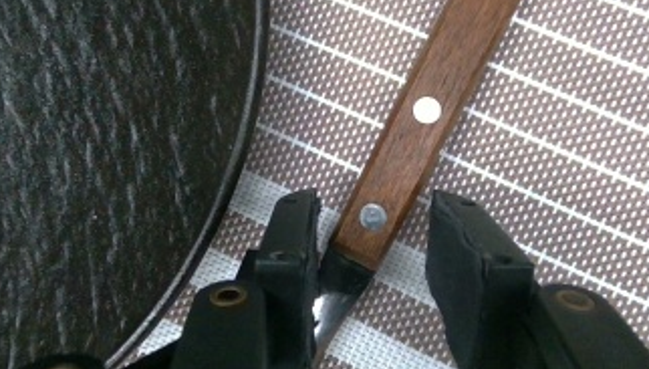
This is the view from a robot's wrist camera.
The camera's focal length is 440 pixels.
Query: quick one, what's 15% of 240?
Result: 36
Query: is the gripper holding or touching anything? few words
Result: Possibly touching the wooden-handled utensil, grip unclear
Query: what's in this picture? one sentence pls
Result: A wrist camera view of black gripper fingers around a wooden-handled utensil lying on a brown and white woven mat, with a dark, textured round object at the left.
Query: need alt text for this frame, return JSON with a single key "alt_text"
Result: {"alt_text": "Black gripper fingers on either side of a utensil with a riveted wooden handle, on a brown and white woven mat beside a dark round object"}
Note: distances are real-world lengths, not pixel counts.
Query: Determine the distance from pixel (144, 47) to pixel (645, 121).
Result: about 12.8 cm
